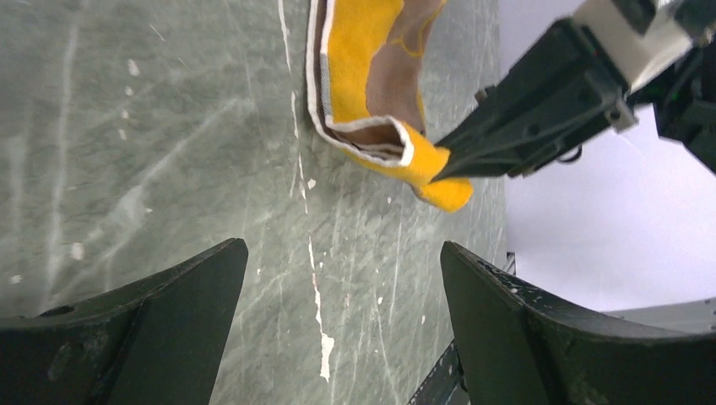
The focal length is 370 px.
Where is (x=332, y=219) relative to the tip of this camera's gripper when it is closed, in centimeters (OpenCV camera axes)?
(-1.3, -0.6, 13.1)

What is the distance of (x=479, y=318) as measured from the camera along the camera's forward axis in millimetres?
103

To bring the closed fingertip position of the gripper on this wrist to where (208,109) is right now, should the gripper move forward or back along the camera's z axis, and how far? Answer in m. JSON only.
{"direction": "forward", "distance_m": 0.044}

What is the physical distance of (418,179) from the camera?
0.798 ft

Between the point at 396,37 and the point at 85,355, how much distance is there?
12.24 inches

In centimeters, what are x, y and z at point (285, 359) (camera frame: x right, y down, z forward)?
(-4.7, 10.3, 24.1)

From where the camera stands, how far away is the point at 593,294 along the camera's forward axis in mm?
751

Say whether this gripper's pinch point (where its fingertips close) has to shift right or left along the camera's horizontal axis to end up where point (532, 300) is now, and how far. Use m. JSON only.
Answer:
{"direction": "right", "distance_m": 0.048}

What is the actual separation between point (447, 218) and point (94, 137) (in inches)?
15.91

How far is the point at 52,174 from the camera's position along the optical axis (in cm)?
13.9

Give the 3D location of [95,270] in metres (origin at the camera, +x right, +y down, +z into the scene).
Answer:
(-0.109, 0.027, 0.151)

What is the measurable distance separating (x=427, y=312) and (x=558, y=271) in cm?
49.6

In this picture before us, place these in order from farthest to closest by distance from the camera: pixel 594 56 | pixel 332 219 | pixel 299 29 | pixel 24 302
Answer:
pixel 332 219, pixel 299 29, pixel 594 56, pixel 24 302

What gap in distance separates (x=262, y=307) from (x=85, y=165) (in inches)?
4.82

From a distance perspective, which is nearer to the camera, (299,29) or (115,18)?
(115,18)

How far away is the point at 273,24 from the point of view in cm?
22.9

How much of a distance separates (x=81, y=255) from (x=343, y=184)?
0.594ft

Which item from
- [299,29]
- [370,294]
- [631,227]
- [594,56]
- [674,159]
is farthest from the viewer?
[631,227]

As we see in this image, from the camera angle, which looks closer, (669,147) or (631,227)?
(669,147)

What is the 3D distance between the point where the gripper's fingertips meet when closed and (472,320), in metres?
0.060

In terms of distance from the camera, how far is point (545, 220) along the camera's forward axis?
0.773m

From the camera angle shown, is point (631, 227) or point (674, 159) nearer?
point (674, 159)

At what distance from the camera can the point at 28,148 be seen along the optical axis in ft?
0.435

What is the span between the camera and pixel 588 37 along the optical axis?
211mm

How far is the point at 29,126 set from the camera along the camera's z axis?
133 mm

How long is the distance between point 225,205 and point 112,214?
0.185ft

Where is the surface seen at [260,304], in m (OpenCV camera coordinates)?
(-0.059, 0.061, 0.224)
